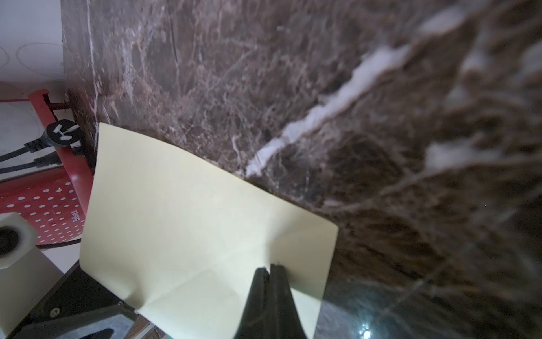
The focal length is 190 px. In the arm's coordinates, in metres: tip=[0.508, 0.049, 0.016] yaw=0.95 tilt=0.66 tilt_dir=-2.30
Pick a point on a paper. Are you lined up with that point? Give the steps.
Paper: pixel (183, 228)
Spot straight below the gripper: (274, 272)
Offset right in the image ≈ -0.071 m
Offset up in the image ≈ -0.004 m
Image right, in the arm's axes = (cos(yaw), sin(yaw)) = (cos(0.95), sin(0.95)) = (0.582, 0.813)
Image up, in the arm's axes = (-sin(yaw), cos(yaw)) = (-0.813, 0.582)
Move = offset right × image right + offset up × image up = -0.071 × (0.582, 0.813) + (-0.004) × (-0.813, 0.582) = (-0.038, -0.060) m
New position = tip + move = (0.508, 0.049) + (-0.038, -0.060) = (0.470, -0.011) m
Distance to move = √((-0.038)² + (-0.060)²) = 0.071 m
Lined up (within 0.02 m)? 0.071 ≥ 0.02, so no
